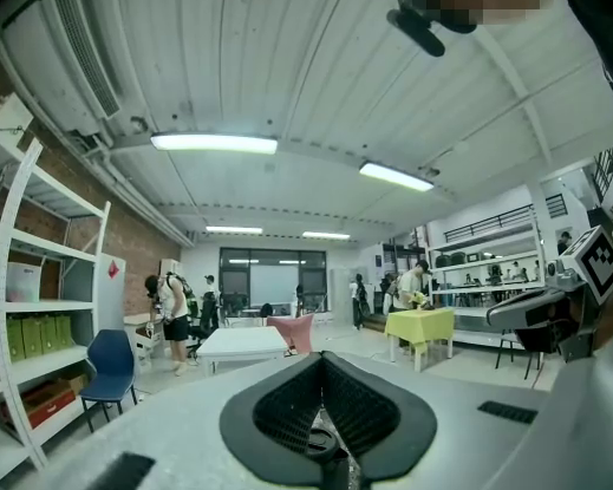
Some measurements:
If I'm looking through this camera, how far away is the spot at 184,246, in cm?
457.3

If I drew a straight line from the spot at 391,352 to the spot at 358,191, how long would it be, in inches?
105.7

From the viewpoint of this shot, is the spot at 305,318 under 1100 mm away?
No.

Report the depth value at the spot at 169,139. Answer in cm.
130.2

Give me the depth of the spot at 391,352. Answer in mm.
2178

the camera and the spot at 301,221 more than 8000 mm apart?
No.

